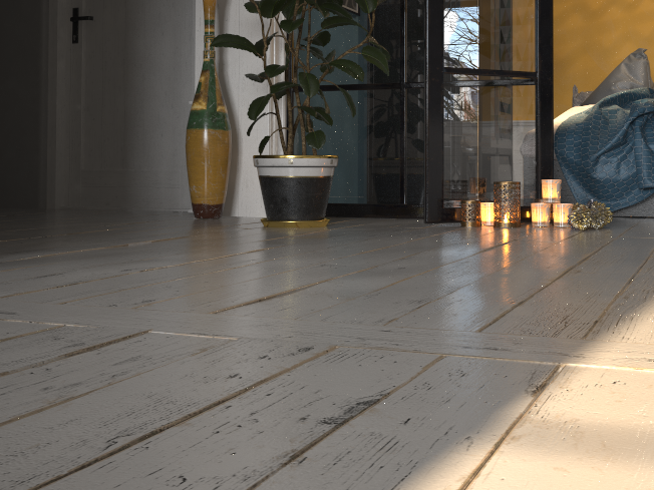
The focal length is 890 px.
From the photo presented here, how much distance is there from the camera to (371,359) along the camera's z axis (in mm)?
1190

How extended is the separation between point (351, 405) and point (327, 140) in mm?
3465

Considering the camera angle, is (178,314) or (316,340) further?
(178,314)

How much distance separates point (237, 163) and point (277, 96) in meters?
0.64

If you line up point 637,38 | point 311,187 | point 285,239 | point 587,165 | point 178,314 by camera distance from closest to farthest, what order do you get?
point 178,314
point 285,239
point 311,187
point 587,165
point 637,38

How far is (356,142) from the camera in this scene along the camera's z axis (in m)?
4.30

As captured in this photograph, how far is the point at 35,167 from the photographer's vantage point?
17.2 feet

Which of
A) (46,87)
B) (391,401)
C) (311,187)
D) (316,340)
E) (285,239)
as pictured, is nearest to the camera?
(391,401)

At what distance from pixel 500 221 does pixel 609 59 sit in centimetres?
328

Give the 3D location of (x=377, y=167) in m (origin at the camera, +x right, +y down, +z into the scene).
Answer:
(0.24, -0.37, 4.27)

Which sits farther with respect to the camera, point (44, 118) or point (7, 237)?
point (44, 118)

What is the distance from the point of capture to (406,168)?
13.8 ft

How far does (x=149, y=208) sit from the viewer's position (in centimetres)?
503

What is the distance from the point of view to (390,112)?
4.21 meters

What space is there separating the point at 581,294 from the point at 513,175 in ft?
7.06

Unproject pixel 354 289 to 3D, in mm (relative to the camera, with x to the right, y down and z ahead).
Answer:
(58, 91, 1875)

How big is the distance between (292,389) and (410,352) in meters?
0.24

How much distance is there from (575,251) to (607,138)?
183 cm

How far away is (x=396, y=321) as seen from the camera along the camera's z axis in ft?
4.80

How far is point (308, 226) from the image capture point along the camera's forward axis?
3643 millimetres

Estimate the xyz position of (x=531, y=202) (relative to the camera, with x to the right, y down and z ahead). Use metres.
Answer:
(0.90, -0.18, 3.89)

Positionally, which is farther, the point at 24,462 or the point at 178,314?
the point at 178,314

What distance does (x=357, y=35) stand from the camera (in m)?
4.26
